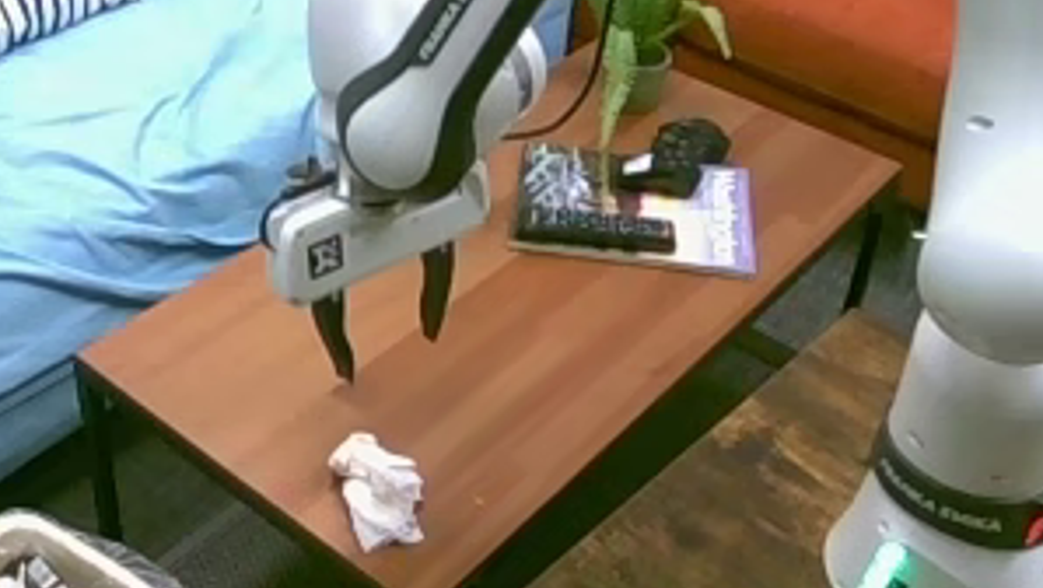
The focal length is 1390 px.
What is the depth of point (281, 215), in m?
1.05
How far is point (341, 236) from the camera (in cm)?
107.3
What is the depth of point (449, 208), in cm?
112.5
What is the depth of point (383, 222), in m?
1.09
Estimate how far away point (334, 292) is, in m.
1.10
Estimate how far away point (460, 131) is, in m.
0.89
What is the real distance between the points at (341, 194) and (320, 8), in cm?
14.8
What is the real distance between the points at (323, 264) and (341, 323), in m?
0.07
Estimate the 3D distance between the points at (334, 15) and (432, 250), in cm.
24.3
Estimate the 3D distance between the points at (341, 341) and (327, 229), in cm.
11.1
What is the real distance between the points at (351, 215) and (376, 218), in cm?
2.7
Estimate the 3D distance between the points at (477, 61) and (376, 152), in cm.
9.5
